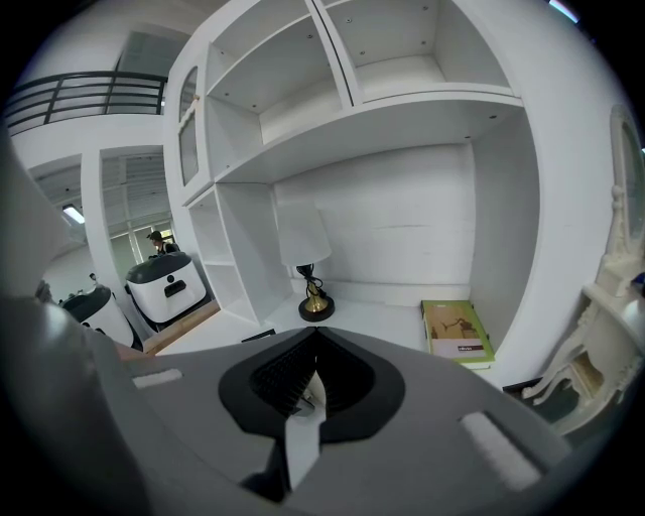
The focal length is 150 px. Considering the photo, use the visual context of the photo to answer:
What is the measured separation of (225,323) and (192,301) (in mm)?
671

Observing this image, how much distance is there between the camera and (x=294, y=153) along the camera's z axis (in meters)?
0.31

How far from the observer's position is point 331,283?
58.6 centimetres

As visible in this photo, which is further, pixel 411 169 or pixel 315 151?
pixel 411 169

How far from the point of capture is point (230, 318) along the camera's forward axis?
56.7 centimetres

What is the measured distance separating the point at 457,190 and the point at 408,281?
313mm

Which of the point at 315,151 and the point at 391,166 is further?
the point at 391,166

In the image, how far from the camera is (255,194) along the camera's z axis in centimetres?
49.5

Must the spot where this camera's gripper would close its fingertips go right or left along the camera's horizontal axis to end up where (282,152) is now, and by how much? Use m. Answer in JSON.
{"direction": "left", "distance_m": 0.076}

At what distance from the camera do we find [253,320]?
0.52 m

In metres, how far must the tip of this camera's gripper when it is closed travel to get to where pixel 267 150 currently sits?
0.32

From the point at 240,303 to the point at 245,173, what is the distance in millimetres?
555

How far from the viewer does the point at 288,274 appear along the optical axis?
0.66 m

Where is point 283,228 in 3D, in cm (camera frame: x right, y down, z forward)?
(-9.9, -7.3, 39.8)

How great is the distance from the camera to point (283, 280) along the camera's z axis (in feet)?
2.05

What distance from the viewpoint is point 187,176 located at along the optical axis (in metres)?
0.41

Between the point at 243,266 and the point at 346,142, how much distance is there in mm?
448

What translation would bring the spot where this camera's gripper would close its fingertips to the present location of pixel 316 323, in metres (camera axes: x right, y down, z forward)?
(-0.005, 0.166, 0.366)

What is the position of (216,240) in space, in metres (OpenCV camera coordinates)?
(-0.467, -0.069, 0.605)

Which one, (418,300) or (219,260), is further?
(219,260)

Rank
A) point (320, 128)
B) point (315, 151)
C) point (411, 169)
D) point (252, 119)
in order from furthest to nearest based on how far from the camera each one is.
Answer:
point (252, 119)
point (411, 169)
point (315, 151)
point (320, 128)

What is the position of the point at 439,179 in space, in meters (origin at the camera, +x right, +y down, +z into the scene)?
(0.329, -0.210, 0.334)

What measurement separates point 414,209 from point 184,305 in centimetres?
141.3

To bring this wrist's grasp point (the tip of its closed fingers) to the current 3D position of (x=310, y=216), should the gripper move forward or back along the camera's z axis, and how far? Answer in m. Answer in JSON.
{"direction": "forward", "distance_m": 0.289}

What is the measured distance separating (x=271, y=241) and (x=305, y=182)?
0.825 ft

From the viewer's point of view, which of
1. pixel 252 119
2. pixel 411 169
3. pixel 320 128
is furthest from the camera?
pixel 252 119

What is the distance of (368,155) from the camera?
15.62 inches
